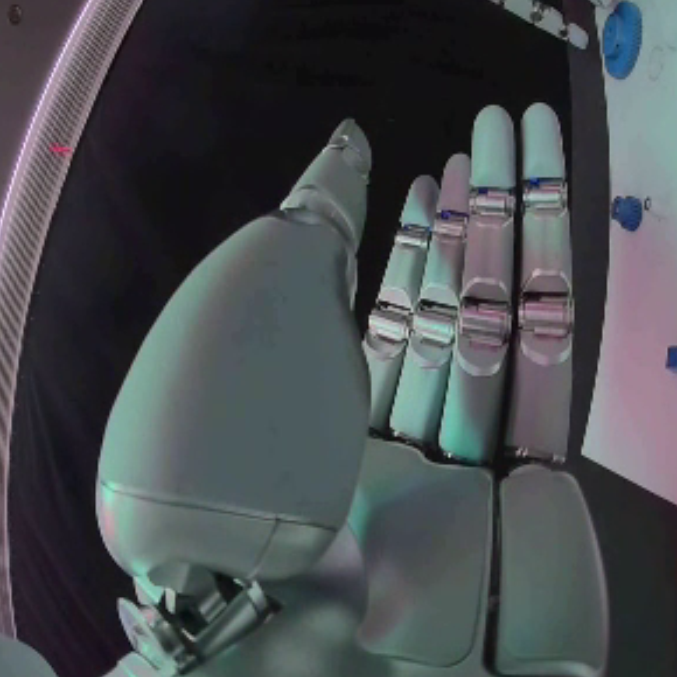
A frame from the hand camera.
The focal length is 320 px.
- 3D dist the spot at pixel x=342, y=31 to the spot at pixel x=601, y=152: 63.5 cm
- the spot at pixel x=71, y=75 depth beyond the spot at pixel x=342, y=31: 27.7 cm
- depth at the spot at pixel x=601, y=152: 22.3 cm
